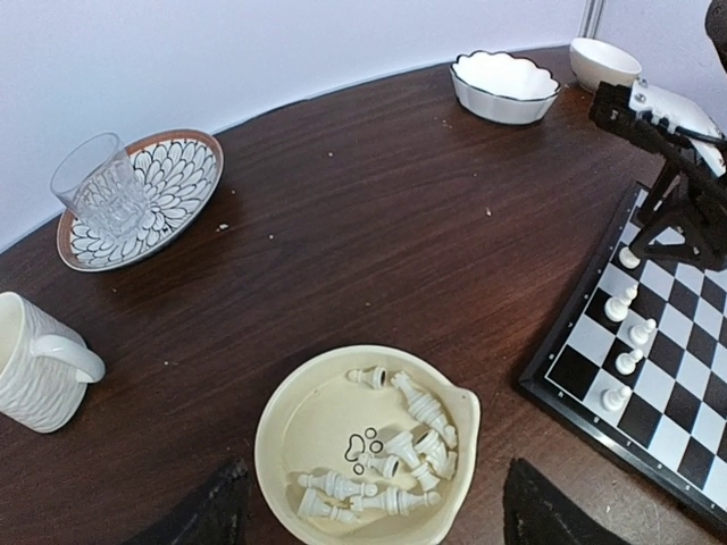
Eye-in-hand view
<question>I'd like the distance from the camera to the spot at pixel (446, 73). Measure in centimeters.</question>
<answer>around 49.7 cm</answer>
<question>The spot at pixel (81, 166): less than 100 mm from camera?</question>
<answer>no</answer>
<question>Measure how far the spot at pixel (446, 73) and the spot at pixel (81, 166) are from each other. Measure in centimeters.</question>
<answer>around 48.8 cm</answer>
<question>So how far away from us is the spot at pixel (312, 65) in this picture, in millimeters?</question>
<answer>around 461 mm</answer>
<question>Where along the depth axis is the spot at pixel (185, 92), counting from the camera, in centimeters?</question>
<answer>around 40.3 cm</answer>
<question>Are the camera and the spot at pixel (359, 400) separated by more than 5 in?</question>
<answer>yes</answer>
